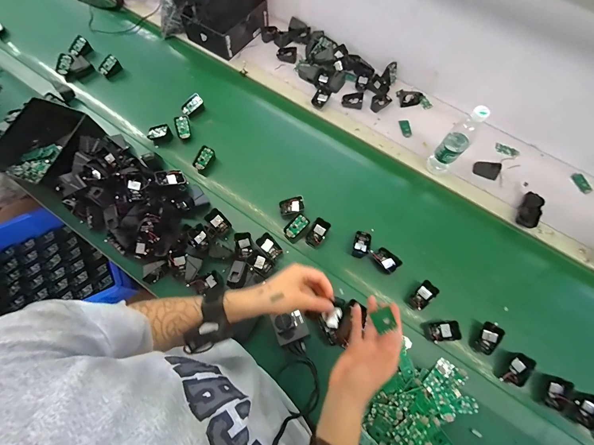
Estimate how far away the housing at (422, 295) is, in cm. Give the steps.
Endpoints: (433, 285), (411, 307)
True size ≈ 7.7 cm
Size in pixels = √((433 - 411)² + (307 - 285)²) = 31 px
Focal length ≈ 290 px
Depth = focal length × true size / size in pixels = 290 × 7.7 / 31 = 72.0 cm
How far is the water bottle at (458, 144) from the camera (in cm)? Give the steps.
Endpoints: (486, 106), (431, 172)
True size ≈ 22.0 cm
Size in pixels = √((486 - 431)² + (172 - 106)²) = 86 px
Depth = focal length × true size / size in pixels = 290 × 22.0 / 86 = 74.2 cm
